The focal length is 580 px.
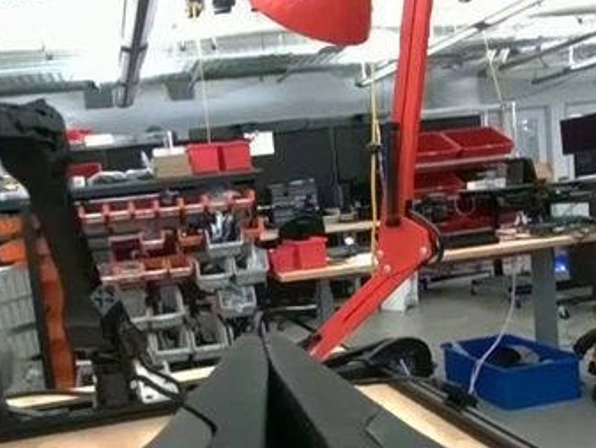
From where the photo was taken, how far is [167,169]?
2.338 m

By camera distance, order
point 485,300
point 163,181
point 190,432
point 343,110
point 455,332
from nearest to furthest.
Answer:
point 190,432 < point 163,181 < point 455,332 < point 485,300 < point 343,110

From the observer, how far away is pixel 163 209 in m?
2.286

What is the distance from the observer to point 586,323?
368.8 centimetres

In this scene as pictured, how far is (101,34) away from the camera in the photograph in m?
4.738

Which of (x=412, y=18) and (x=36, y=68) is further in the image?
(x=36, y=68)

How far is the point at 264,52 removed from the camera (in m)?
4.962

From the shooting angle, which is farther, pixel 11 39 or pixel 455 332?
pixel 11 39

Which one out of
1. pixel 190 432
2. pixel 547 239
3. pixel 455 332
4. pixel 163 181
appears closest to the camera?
pixel 190 432

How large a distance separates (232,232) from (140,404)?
1635 mm

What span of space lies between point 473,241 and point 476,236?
82 mm

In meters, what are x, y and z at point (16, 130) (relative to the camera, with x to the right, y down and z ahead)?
(-0.305, -0.103, 0.588)

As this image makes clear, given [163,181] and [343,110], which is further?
[343,110]

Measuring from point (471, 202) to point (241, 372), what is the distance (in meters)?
3.745

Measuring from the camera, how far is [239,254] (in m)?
2.326

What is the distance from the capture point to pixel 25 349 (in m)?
2.423

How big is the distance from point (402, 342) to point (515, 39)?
5.303 meters

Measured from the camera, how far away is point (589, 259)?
3.979 meters

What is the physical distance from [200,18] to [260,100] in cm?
84.1

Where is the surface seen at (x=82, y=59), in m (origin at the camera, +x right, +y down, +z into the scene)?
(-1.850, -1.412, 4.759)

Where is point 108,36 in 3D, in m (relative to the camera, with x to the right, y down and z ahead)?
(-1.601, -1.582, 4.732)

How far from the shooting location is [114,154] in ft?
9.202

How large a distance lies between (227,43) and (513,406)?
140.63 inches
